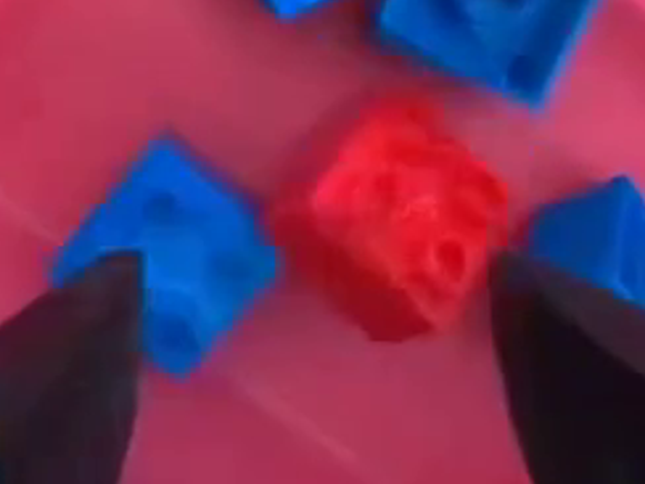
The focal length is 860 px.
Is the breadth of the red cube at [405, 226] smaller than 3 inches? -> Yes.
